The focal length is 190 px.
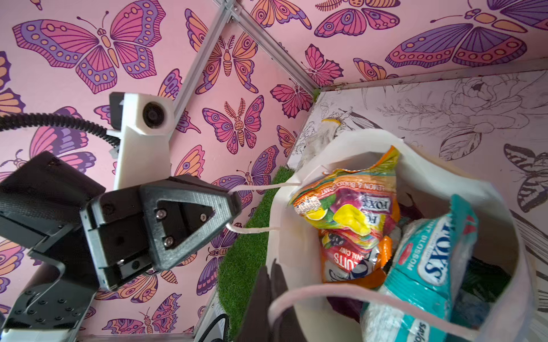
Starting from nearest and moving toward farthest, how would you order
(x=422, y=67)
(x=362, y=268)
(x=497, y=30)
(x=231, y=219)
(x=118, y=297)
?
(x=231, y=219) < (x=362, y=268) < (x=497, y=30) < (x=422, y=67) < (x=118, y=297)

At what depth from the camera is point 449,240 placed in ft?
0.458

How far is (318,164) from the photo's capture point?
0.221 m

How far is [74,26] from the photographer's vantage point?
1.426 feet

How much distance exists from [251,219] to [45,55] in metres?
0.652

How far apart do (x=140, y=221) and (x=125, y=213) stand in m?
0.015

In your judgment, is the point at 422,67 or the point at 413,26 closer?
the point at 413,26

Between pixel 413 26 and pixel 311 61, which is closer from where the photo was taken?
pixel 413 26

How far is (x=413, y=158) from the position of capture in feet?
0.551

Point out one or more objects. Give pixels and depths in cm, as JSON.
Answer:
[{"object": "teal packet", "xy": [429, 266], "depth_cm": 14.1}]

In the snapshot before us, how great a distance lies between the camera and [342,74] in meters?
0.611

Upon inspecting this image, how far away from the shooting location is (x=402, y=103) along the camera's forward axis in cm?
44.6

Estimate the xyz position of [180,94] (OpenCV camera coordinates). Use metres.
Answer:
(-0.243, -0.186, 0.533)

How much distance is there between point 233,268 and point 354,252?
57.9 centimetres

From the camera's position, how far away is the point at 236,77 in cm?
61.9

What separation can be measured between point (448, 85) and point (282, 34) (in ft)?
1.426

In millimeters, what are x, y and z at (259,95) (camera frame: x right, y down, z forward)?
(-31, -231, 669)

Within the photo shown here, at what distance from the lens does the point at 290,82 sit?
2.346 feet
